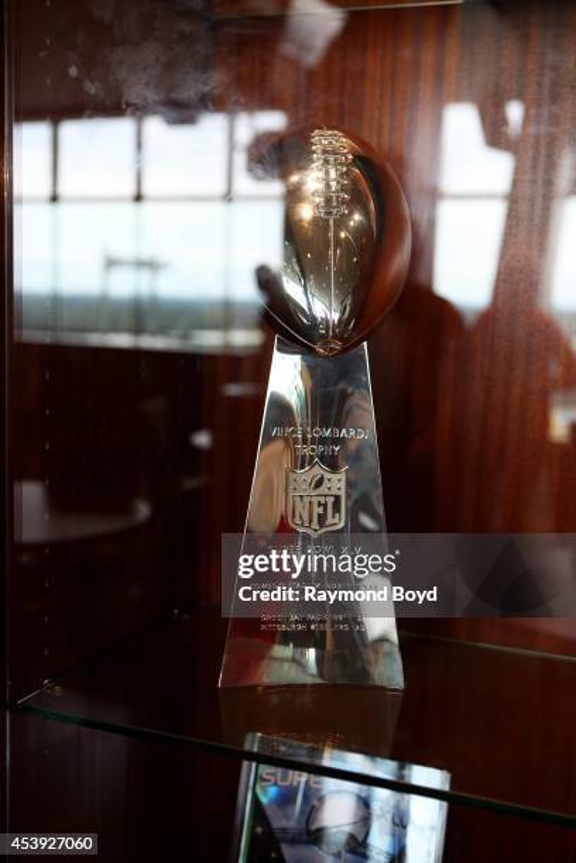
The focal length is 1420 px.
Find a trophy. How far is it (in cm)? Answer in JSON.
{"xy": [322, 404], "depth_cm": 142.4}
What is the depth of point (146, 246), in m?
1.59
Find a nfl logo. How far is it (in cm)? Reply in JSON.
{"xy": [316, 499], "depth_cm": 141.3}
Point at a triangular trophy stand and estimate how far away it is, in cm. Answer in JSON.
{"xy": [294, 509], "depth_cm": 141.4}
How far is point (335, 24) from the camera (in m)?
1.58
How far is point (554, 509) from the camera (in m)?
1.52
